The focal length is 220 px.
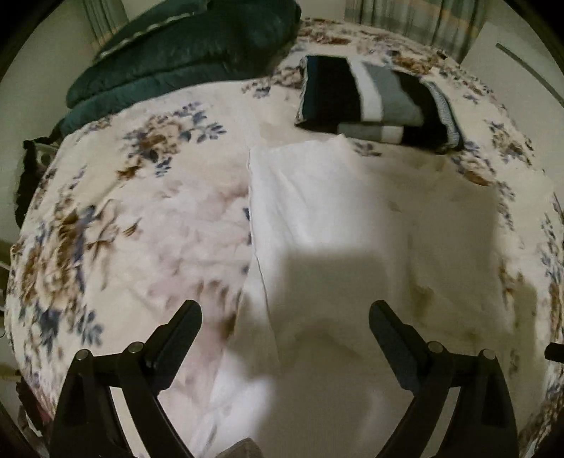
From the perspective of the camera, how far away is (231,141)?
0.963 feet

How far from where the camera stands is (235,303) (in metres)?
0.195

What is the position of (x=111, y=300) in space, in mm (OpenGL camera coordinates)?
(-209, -83, -192)

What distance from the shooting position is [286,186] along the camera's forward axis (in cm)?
25.5

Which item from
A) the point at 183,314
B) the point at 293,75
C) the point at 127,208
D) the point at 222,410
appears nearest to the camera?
the point at 183,314

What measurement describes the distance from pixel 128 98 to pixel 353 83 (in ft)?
1.851

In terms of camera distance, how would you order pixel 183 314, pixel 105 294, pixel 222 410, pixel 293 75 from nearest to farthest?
pixel 183 314 → pixel 222 410 → pixel 105 294 → pixel 293 75

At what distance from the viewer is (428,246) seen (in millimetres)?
216

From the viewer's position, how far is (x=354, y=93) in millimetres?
266

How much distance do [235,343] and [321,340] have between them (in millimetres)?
79

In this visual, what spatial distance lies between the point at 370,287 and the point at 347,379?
0.093 meters

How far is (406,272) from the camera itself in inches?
7.98

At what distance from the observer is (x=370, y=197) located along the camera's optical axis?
0.247m

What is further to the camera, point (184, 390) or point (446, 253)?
point (446, 253)

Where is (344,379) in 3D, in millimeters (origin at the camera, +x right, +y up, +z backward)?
(57, -138, -157)

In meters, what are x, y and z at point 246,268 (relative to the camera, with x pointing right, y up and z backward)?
(-0.035, -0.039, -0.211)

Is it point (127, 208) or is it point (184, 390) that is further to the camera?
point (127, 208)

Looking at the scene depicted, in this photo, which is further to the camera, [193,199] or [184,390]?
[193,199]

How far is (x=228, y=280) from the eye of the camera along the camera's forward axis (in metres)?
0.206

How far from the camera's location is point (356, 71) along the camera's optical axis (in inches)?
11.56

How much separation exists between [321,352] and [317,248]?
10.2 cm

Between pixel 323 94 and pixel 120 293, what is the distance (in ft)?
1.251

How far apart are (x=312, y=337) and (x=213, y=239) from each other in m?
0.142
